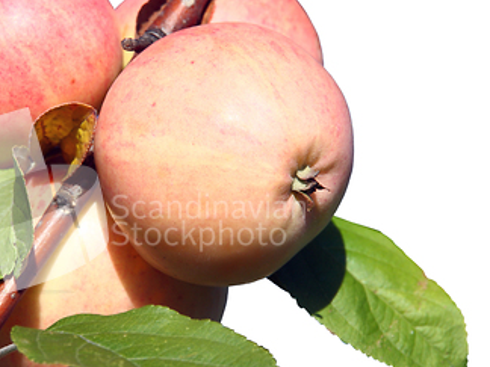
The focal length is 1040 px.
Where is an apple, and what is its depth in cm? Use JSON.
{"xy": [223, 153], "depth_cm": 24.9}
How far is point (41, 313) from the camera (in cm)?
28.2
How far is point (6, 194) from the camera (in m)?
0.273
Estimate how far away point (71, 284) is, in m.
0.281
